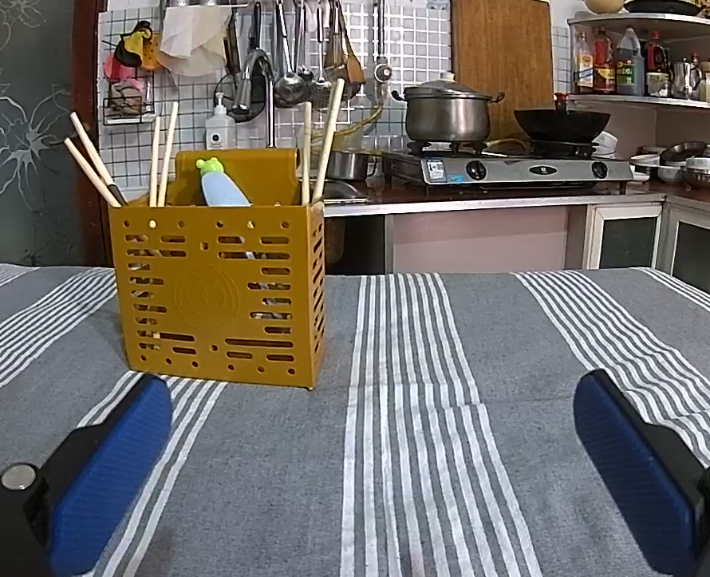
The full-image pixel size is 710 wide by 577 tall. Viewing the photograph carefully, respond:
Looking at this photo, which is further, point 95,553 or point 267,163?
point 267,163

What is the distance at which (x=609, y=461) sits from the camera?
0.084 meters

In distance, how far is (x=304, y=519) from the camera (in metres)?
0.220

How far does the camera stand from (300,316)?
1.090 feet

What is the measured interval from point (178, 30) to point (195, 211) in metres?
1.180

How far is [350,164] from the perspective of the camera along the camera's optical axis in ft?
4.833

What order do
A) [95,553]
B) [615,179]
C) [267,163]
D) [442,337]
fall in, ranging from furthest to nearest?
[615,179]
[442,337]
[267,163]
[95,553]

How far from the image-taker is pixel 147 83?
1.365m

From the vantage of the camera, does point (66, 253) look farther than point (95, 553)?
Yes

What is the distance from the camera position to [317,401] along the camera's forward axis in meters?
0.323

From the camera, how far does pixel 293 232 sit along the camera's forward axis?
316 mm

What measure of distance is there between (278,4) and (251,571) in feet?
4.991

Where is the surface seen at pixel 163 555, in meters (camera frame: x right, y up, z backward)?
(-0.088, -0.125, -0.190)

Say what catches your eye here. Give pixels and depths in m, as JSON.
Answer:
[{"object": "pale blue utensil", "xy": [221, 184], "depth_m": 0.354}]

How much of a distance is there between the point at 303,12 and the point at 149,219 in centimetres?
133.1

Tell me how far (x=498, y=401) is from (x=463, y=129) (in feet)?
3.525

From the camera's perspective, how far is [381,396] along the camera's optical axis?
32.5 cm

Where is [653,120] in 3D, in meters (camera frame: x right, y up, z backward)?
(1.353, 0.726, -1.828)
